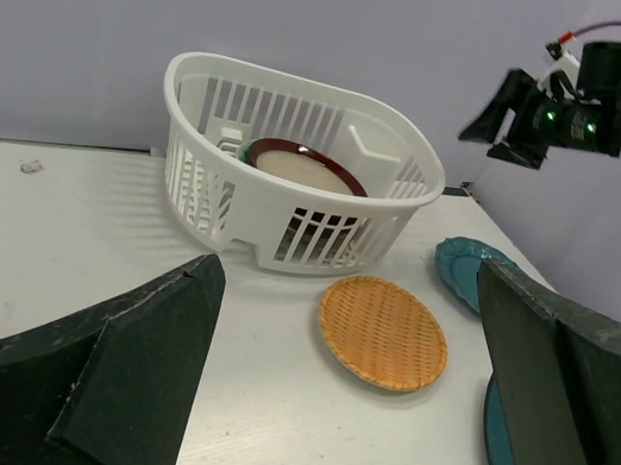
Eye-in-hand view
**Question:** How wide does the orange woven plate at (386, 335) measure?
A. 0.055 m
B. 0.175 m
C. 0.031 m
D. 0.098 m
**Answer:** B

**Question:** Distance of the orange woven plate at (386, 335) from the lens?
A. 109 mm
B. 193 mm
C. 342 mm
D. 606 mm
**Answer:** D

